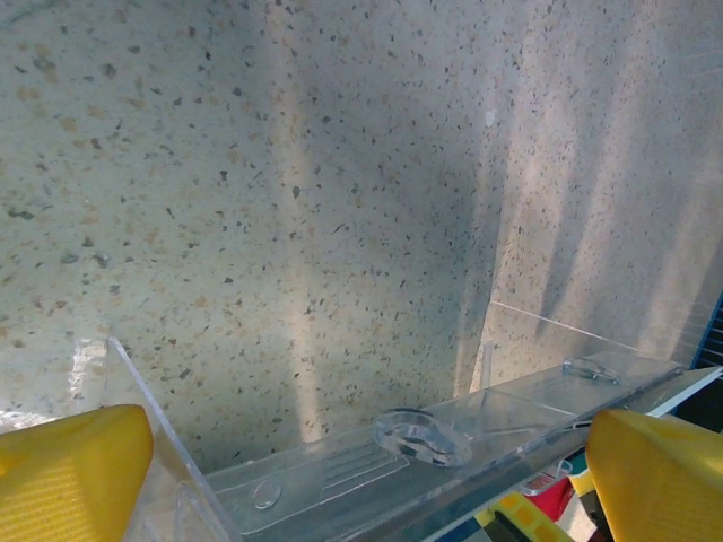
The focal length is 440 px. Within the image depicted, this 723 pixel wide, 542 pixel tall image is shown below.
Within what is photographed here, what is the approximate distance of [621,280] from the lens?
0.390 m

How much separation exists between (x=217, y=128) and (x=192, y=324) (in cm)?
6.5

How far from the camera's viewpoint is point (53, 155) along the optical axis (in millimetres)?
113

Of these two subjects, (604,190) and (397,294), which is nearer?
(397,294)

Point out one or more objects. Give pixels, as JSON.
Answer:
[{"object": "clear plastic case", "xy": [430, 448]}]

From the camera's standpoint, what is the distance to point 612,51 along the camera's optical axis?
0.284m

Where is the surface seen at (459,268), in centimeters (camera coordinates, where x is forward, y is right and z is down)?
(23.4, 5.2, -0.1)

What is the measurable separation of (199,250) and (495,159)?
160 millimetres

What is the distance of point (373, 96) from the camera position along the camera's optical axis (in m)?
0.173

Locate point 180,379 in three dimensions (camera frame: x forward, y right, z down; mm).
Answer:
(150, -62, 37)

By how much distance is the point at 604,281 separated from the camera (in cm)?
36.6

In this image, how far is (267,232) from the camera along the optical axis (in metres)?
0.157

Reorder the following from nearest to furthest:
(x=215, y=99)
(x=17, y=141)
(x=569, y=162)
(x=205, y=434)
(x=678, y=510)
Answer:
(x=678, y=510), (x=17, y=141), (x=215, y=99), (x=205, y=434), (x=569, y=162)

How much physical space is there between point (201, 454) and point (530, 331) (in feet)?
0.740

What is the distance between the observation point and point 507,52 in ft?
0.714

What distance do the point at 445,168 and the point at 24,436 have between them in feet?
0.600

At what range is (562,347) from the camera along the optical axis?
0.342 m

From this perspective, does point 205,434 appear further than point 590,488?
No
